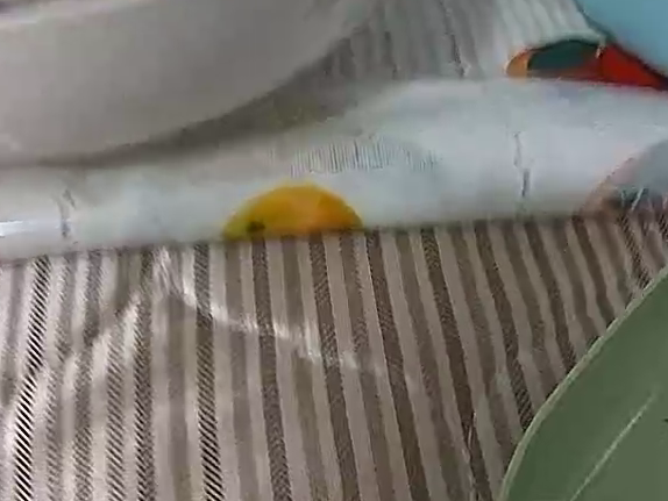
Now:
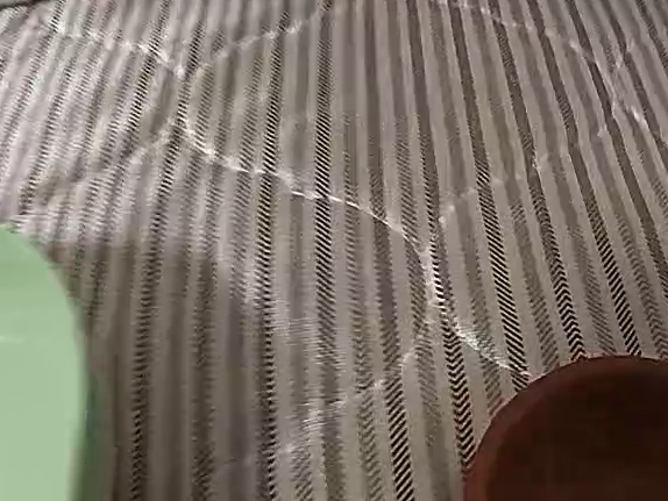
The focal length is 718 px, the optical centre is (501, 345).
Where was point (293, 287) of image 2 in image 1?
out of view
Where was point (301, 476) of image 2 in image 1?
out of view
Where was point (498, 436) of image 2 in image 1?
out of view
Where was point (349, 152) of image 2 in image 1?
out of view
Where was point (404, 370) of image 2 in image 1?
out of view
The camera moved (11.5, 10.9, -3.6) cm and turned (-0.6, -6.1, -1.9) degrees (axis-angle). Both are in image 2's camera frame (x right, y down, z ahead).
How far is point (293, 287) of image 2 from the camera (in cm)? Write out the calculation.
In image 1: out of view, so can't triangulate
Estimated depth: about 18.2 cm
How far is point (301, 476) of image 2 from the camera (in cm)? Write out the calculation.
In image 1: out of view, so can't triangulate
Estimated depth: about 15.9 cm
